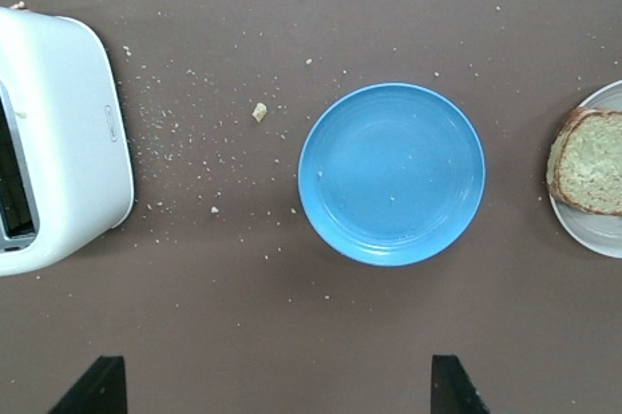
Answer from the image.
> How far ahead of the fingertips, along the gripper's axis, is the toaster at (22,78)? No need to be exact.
25 centimetres
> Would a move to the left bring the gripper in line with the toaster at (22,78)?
Yes
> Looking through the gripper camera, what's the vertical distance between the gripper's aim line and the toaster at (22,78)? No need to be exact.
11 centimetres up
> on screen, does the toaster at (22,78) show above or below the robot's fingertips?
Above
